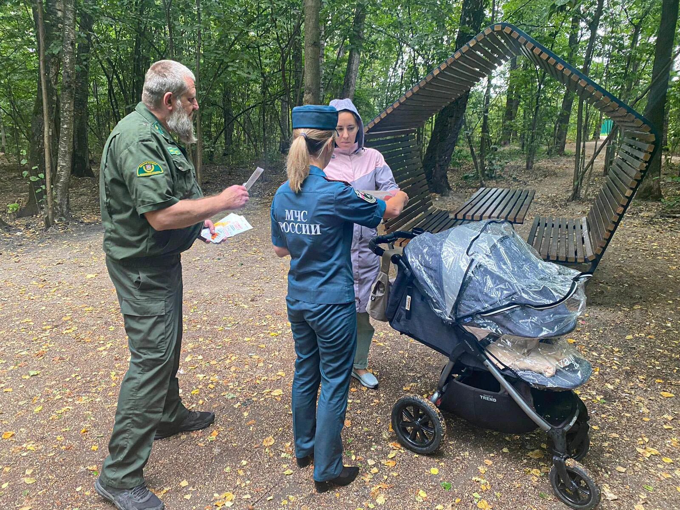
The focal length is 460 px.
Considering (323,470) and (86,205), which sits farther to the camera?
(86,205)

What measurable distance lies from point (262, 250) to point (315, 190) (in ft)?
17.7

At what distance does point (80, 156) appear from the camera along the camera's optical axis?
13.6 meters

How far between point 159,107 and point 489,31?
145 inches

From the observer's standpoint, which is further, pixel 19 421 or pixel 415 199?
pixel 415 199

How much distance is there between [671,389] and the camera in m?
3.39

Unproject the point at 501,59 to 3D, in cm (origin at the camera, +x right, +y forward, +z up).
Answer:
(198, 566, 240)

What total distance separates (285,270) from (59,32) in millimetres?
6602

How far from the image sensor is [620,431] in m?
2.93

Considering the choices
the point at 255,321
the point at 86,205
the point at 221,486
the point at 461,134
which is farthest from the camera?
the point at 461,134

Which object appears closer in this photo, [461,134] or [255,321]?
[255,321]

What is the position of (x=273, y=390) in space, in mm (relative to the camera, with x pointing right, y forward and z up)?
(-514, 3535, -1043)

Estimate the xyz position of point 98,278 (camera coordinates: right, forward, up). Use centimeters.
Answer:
(-320, 609, -31)

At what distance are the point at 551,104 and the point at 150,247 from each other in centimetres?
1322

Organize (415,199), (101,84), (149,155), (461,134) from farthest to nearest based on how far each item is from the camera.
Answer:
(101,84) → (461,134) → (415,199) → (149,155)

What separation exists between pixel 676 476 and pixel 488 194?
5212mm

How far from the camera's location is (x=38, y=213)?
930cm

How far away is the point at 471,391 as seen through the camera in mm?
2549

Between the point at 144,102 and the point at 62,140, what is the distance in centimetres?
712

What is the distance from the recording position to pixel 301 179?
218 cm

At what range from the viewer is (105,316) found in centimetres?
489

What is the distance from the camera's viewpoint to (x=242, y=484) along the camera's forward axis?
257cm

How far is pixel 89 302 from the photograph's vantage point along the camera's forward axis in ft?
17.3
